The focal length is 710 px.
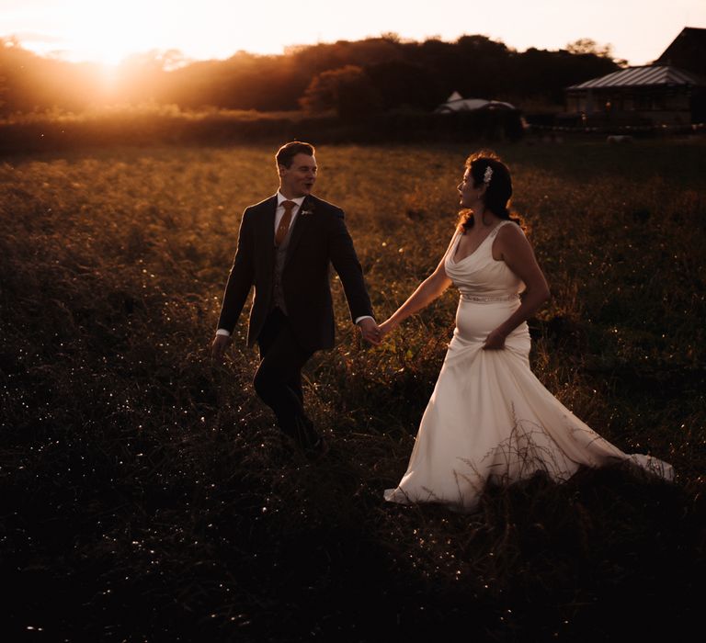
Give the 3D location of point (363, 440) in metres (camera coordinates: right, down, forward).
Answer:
(0.07, 0.80, 4.76)

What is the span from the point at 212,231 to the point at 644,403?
942cm

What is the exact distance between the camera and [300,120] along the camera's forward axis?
43.7 meters

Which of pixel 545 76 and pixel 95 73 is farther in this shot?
pixel 545 76

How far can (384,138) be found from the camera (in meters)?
40.6

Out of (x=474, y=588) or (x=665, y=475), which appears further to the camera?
(x=665, y=475)

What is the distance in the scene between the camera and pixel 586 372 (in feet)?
19.9

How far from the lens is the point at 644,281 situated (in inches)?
338

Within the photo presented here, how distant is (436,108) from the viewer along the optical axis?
63594 millimetres

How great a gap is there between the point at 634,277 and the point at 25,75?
27286 millimetres

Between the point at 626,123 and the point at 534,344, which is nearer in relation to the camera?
the point at 534,344

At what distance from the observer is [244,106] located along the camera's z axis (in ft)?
232

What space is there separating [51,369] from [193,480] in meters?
2.12

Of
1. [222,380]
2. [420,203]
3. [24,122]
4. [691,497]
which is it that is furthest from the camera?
[24,122]

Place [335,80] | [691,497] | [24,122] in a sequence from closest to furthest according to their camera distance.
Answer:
[691,497] < [24,122] < [335,80]

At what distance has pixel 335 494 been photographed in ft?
13.0

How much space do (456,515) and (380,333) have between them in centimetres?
117

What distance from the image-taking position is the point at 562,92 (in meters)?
67.8

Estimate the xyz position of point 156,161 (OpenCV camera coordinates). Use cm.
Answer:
(-784, -641, 2833)

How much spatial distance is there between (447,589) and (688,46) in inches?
2183

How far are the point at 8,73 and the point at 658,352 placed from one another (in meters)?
23.9

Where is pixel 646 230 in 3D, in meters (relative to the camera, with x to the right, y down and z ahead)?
(4.36, -1.36, 10.52)

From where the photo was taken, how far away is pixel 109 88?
2223 inches
